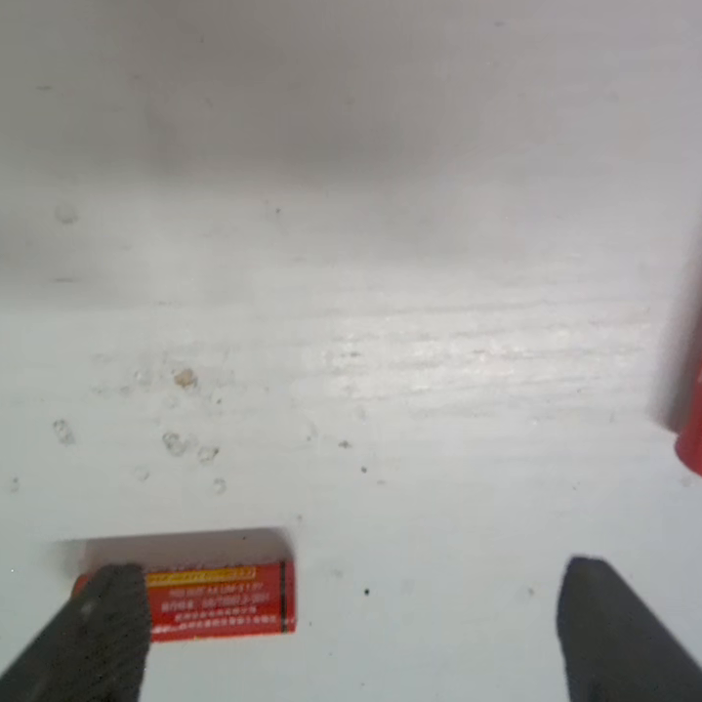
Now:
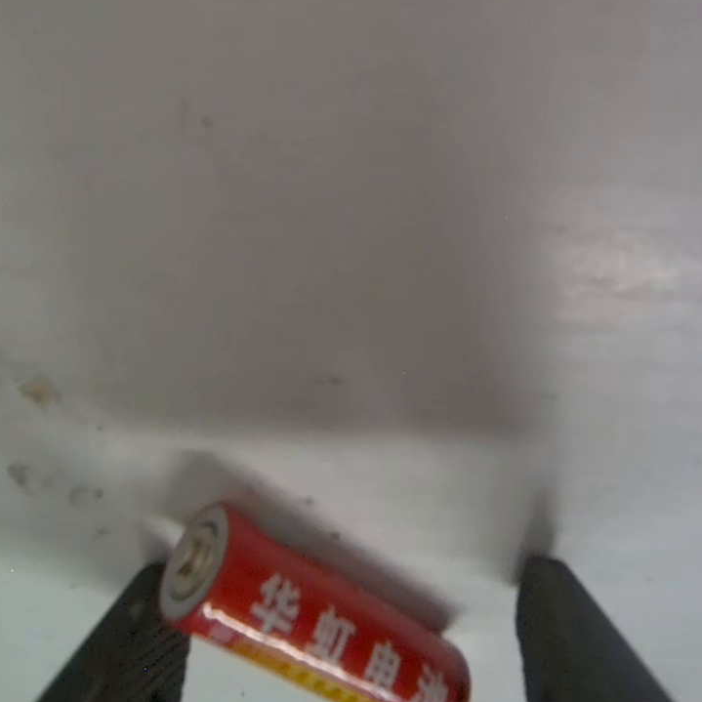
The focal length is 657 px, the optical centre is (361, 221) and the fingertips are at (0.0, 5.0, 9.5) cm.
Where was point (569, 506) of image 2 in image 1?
[513, 436]
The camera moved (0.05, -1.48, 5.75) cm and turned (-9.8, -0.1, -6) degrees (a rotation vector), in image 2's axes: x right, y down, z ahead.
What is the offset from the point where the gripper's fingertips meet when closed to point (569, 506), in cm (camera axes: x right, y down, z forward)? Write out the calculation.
Match in image 1: (513, 436)
Lens distortion: small
Corrected for the turn = (513, 436) rotated by (9.8, 0.1, 6) degrees = (491, 331)
Parallax in y = 331 − 506 = -175 px
Pixels from centre = 331 − 221 = 110 px
Depth = (focal length × move down − pixels from centre × move ahead) ÷ parallax = (657 × (-1.48) − 110 × 5.75) ÷ (-175) = (-972.36 − 632.5) ÷ (-175) = -1604.86 ÷ (-175) = 9.2 cm
Right of the camera ≈ 2.9 cm
Down from the camera ≈ 3.7 cm
From the fingertips = (right, down, depth) − fingertips = (2.9, 3.7, 9.2) − (0.0, 5.0, 9.5) = (2.9, -1.3, -0.3) cm
Between the fingers? maybe
